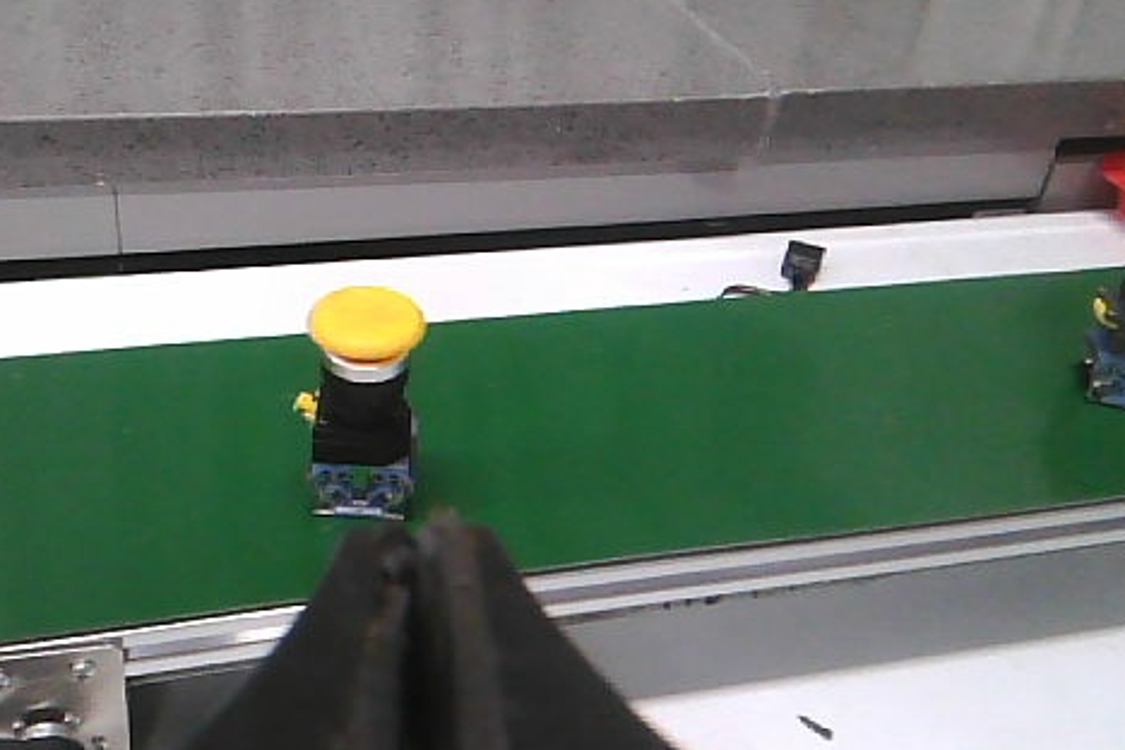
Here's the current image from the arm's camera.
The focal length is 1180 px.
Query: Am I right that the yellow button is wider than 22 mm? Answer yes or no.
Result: yes
